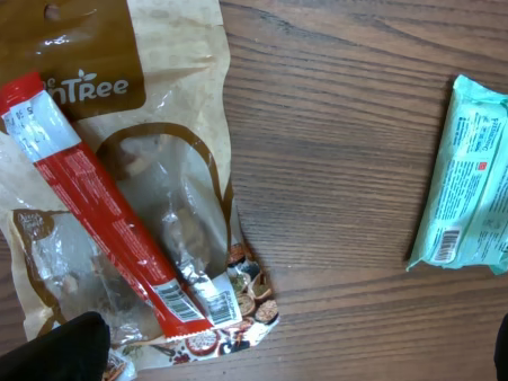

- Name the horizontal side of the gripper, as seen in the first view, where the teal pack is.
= right
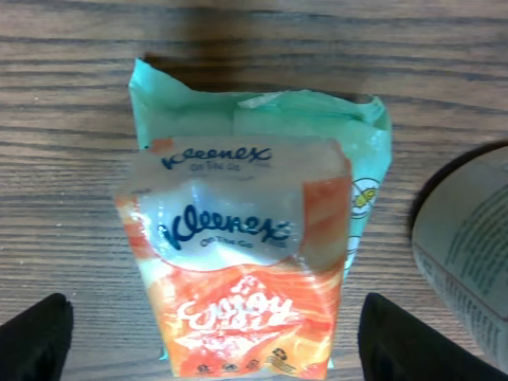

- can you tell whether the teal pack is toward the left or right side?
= left
